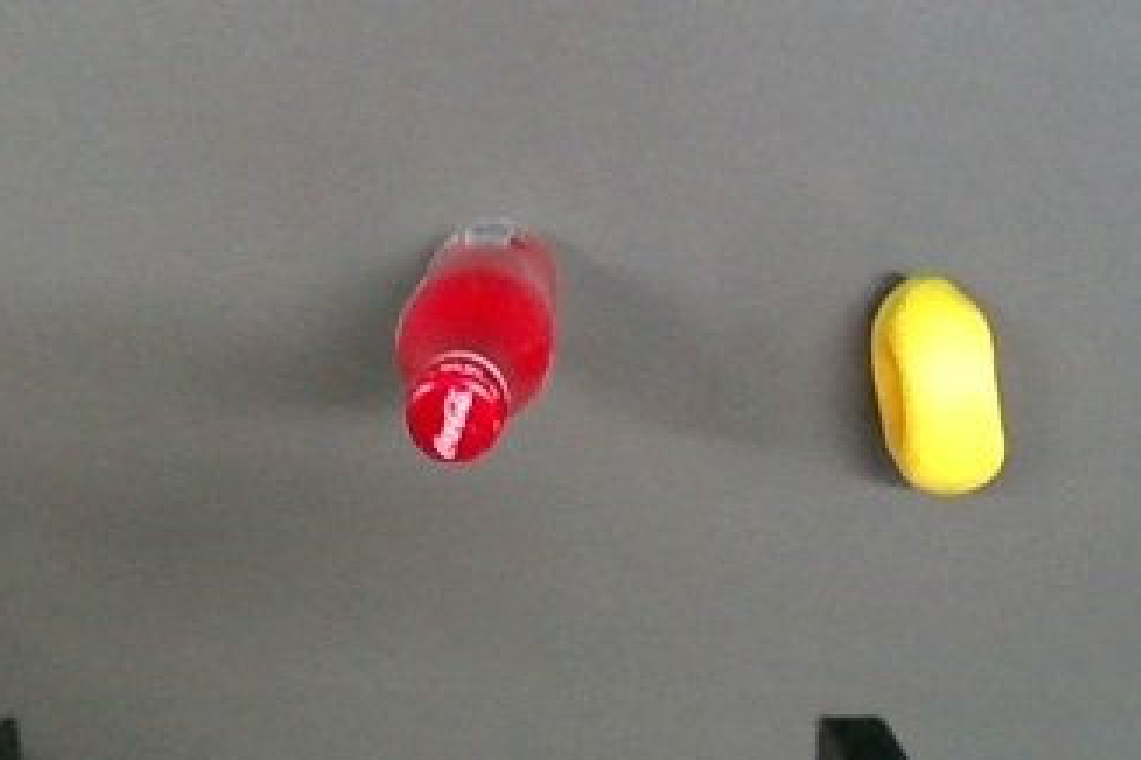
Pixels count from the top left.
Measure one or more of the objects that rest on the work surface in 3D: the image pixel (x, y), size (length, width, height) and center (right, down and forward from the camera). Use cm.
red bottle: [474, 344], [4.7, 4.5, 18.4], [-2.9, -2.5, 45.9] cm
yellow object: [932, 344], [7.5, 4.3, 5.0], [13.9, -0.2, 53.7] cm

